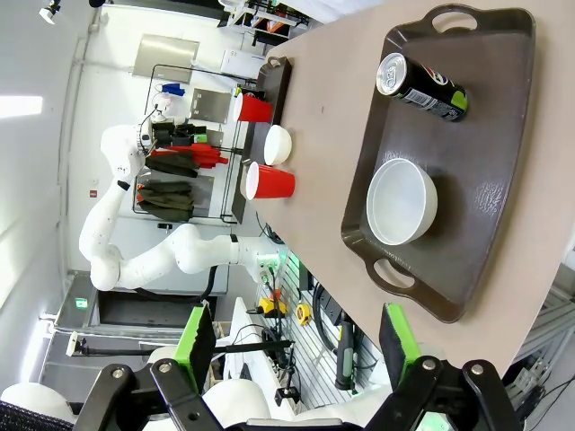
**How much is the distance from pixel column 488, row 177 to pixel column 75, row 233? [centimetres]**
Estimated: 515.0 centimetres.

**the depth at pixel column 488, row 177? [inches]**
13.0 inches from the camera.

